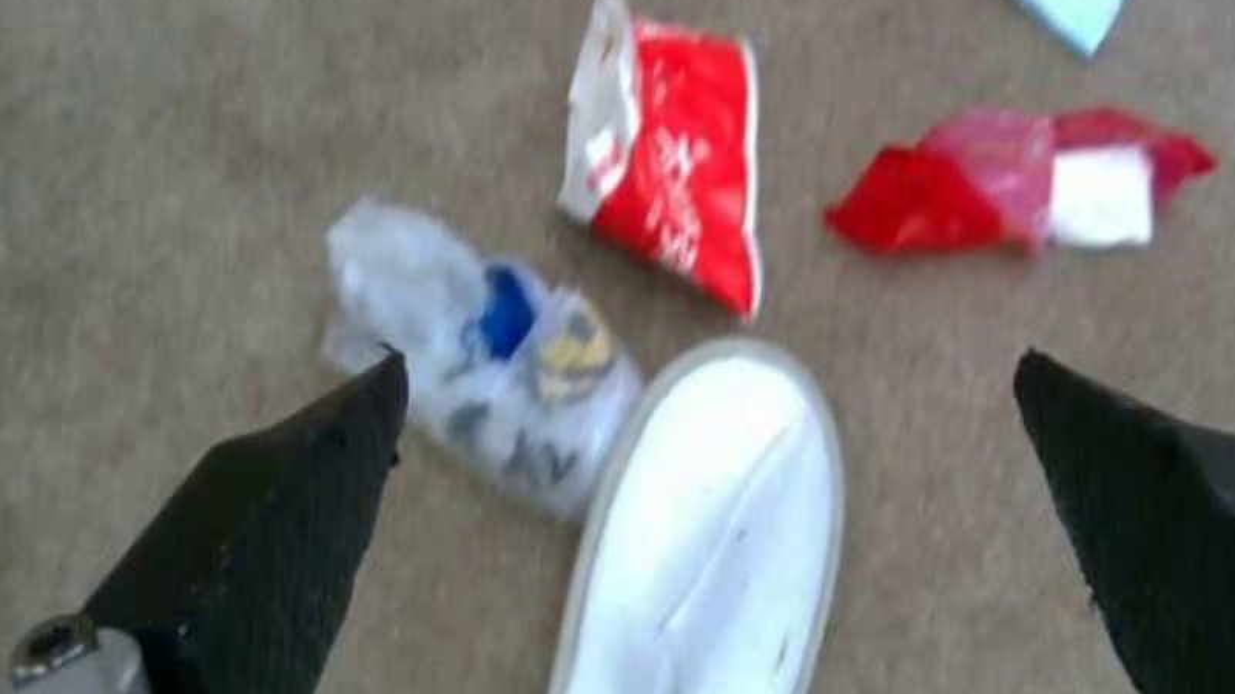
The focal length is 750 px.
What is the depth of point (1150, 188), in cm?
44.0
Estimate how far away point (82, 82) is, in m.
0.42
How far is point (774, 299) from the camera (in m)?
0.40
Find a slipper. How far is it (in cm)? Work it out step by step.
Position in the image: (708, 560)
Edges: (569, 590), (819, 645)
Size in pixels = √((819 - 569)² + (645 - 590)²) = 256 px
True size ≈ 11.0 cm
Distance from the camera = focal length × true size / size in pixels = 750 × 11.0 / 256 = 32.2 cm
